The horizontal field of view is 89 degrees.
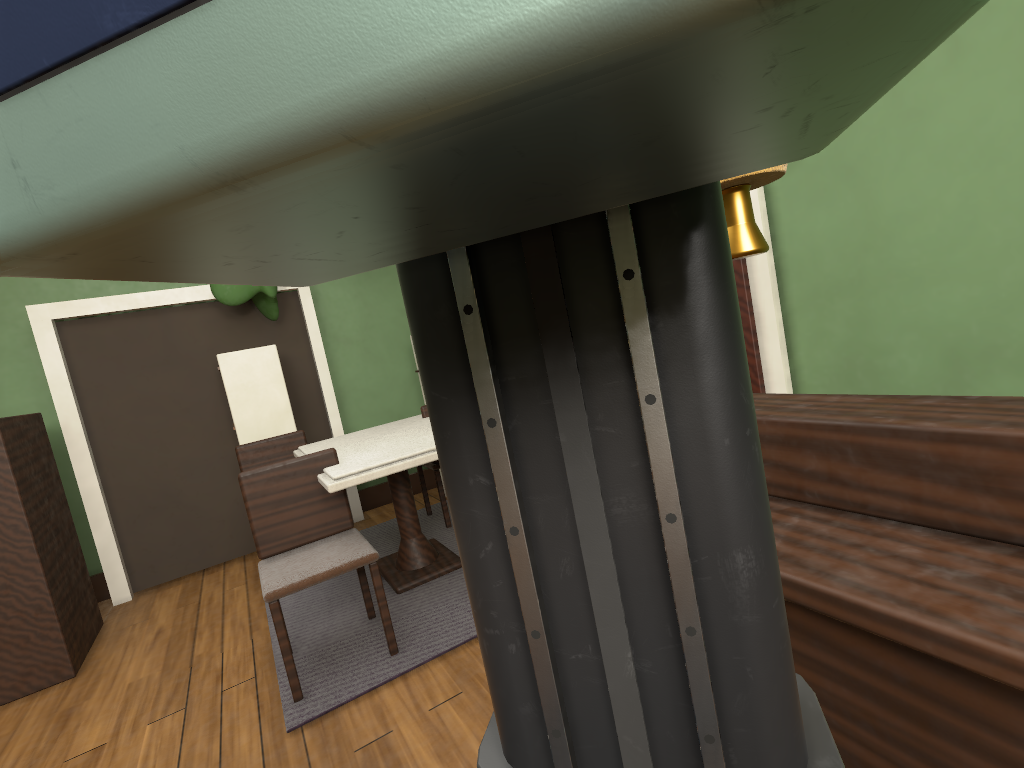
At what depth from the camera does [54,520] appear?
8.990 feet

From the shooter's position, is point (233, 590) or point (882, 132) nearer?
point (882, 132)

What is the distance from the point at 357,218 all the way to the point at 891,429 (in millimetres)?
1009

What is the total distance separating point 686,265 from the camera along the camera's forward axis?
0.243 metres

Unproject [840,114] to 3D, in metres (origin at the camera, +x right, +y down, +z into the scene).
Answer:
(0.093, -0.076, 0.146)

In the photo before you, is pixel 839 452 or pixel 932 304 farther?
pixel 932 304

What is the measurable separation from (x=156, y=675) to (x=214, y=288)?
220.6cm

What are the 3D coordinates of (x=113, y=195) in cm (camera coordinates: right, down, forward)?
(-8.6, -4.0, 11.1)

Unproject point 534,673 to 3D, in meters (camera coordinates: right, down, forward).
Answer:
(0.013, 0.167, 0.298)

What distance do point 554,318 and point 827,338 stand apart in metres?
1.753

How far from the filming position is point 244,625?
8.874 feet

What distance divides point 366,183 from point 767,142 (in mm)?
123

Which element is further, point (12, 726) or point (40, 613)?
point (40, 613)

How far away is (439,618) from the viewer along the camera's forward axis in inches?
92.85

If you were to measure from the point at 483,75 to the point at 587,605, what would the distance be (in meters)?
0.265

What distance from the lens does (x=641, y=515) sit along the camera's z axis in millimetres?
267

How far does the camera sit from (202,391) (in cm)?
363.1

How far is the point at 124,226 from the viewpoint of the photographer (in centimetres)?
12.1

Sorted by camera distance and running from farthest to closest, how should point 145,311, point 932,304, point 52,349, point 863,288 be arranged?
point 145,311
point 52,349
point 863,288
point 932,304

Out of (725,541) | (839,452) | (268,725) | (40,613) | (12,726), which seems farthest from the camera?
(40,613)

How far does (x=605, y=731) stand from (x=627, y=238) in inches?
10.56

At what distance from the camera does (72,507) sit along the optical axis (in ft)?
11.221

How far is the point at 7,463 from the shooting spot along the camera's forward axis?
7.869 feet
